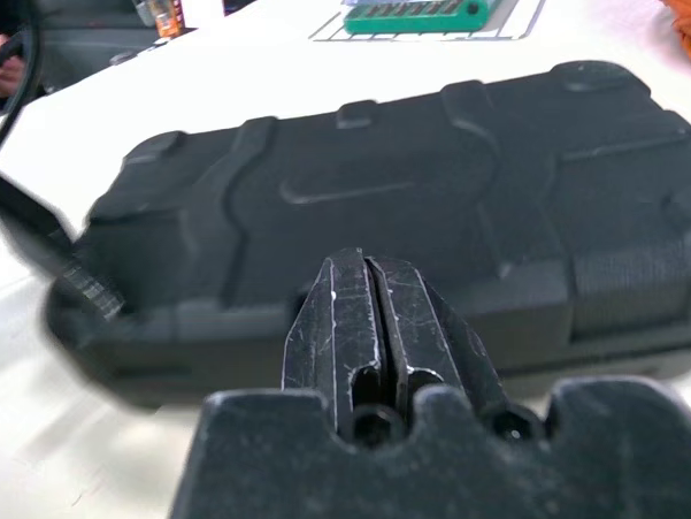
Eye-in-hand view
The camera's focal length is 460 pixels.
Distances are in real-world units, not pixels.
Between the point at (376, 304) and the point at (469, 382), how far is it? 2.2 cm.
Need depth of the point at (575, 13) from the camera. 40.9 cm.
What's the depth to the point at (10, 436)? 18.9 cm.
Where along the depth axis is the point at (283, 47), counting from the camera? 50.0 cm.
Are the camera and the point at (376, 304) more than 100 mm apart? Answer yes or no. No.
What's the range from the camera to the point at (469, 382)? 6.2 cm.
